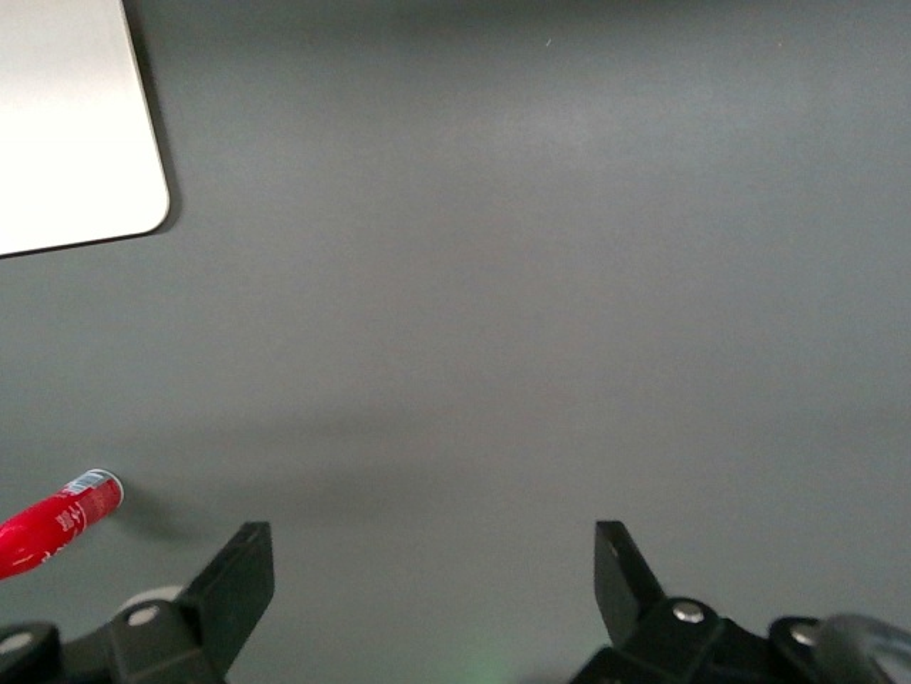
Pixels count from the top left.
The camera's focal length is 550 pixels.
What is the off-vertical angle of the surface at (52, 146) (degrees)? 89
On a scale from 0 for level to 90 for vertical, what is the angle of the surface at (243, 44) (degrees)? 0
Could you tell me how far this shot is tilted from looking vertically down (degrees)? 11
